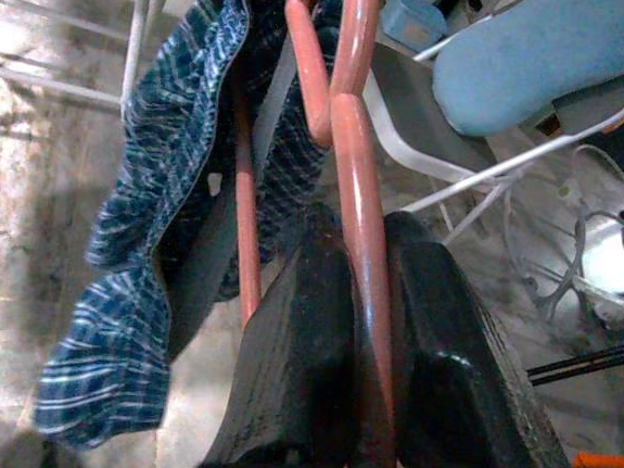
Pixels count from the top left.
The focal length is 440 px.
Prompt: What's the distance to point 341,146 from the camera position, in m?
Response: 0.079 m.

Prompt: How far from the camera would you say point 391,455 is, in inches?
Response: 2.4 in.

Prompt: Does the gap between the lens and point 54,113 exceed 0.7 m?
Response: Yes.

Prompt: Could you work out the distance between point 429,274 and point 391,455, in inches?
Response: 1.0 in.

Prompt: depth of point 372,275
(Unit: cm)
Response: 7.0 cm.

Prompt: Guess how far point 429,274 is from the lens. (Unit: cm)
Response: 6.6 cm.

